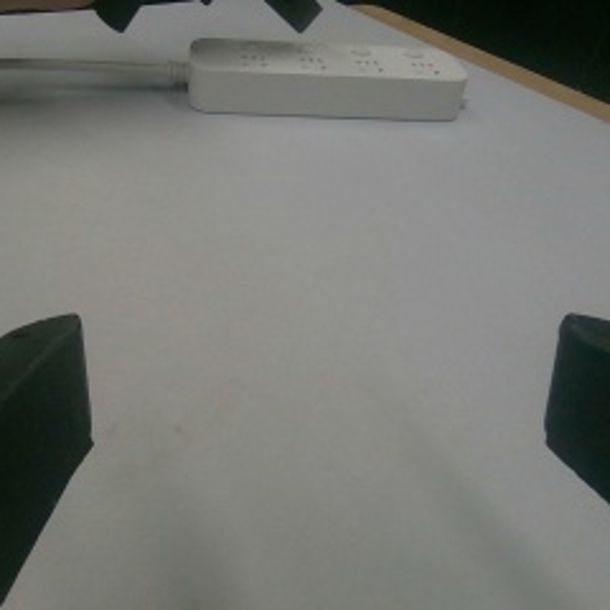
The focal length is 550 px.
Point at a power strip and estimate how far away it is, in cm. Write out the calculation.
Location: (252, 77)
Edge pixels: (189, 74), (463, 85)
Apparent span = √((463 − 189)² + (85 − 74)²) = 274 px
True span ≈ 19.3 cm
Distance from the camera = focal length × true span / apparent span = 550 × 19.3 / 274 = 38.7 cm
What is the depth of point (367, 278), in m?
0.265
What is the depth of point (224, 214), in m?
0.295
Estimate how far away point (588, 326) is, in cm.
9.1
